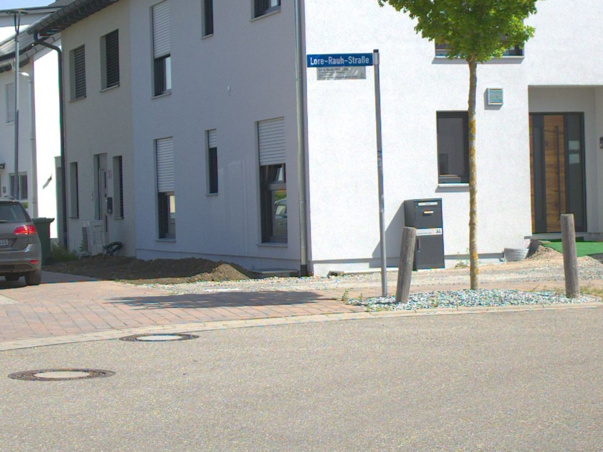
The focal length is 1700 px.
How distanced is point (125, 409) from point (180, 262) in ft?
64.7

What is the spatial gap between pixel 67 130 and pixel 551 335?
1447 inches

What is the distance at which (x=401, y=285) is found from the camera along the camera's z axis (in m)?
23.6

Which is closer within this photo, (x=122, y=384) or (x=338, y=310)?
(x=122, y=384)

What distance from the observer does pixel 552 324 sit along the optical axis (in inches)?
680

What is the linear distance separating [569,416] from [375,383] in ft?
6.81

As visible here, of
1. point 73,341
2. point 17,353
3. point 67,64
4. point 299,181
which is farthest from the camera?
point 67,64

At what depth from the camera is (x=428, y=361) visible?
14.4m

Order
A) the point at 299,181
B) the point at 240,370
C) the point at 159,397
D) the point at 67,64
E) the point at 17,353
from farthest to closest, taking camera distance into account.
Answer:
the point at 67,64, the point at 299,181, the point at 17,353, the point at 240,370, the point at 159,397

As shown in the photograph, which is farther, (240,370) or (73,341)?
(73,341)

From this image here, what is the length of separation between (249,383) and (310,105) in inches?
585

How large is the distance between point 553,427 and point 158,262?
22.2 metres

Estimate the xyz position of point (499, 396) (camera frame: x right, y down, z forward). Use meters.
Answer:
(1.41, 1.20, 12.08)

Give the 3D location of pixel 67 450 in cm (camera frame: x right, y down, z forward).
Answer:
(-135, 128, 977)

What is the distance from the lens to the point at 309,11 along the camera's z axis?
2715 cm

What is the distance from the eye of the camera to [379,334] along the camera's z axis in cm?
1660

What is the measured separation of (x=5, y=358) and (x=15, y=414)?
3535mm

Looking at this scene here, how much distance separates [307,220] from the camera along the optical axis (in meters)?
27.7

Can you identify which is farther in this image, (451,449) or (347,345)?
(347,345)

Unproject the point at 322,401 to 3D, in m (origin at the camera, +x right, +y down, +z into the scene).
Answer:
(0.15, 1.21, 11.83)

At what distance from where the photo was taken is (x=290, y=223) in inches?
1167

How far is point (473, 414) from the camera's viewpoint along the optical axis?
36.4 feet

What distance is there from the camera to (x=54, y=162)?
51462 millimetres
